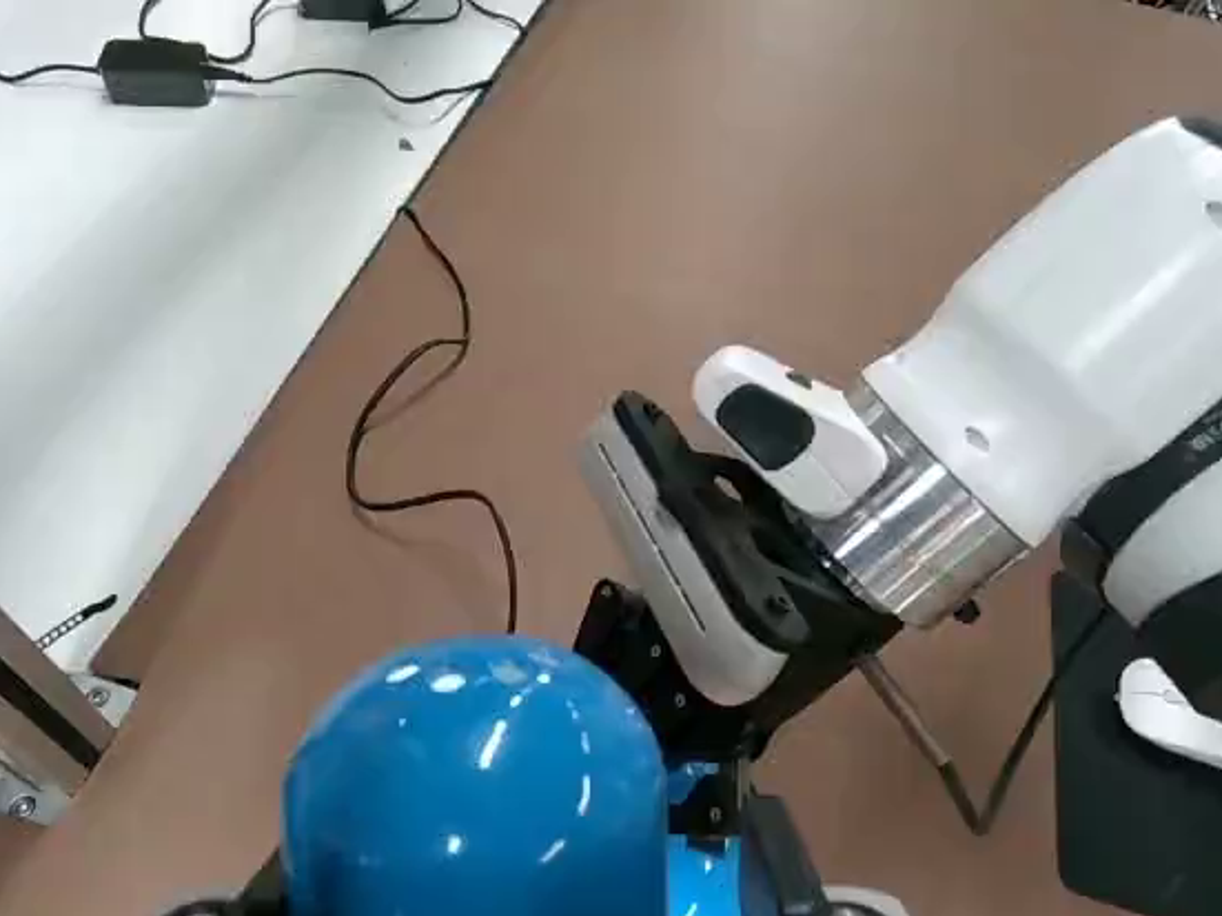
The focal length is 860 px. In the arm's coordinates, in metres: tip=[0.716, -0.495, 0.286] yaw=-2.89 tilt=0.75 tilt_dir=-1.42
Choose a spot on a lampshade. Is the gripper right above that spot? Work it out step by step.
Lampshade: pixel (471, 823)
Where the gripper would land: (557, 823)
Gap right in the image ~ -0.011 m
Gap up in the image ~ -0.016 m
Image right, in the arm's axes = (cos(yaw), sin(yaw)) = (cos(-2.89), sin(-2.89)) = (-0.969, -0.249)
Image up, in the arm's axes = (-sin(yaw), cos(yaw)) = (0.249, -0.969)
Move = gap right * image right + gap up * image up = -0.011 * (-0.969, -0.249) + (-0.016) * (0.249, -0.969) = (0.007, 0.018) m
Target = tip + move = (0.716, -0.495) + (0.007, 0.018) = (0.723, -0.477) m
Length of the move = sqrt(0.007**2 + 0.018**2) = 0.019 m
Lined up (within 0.02 m)? 0.019 < 0.02, so yes
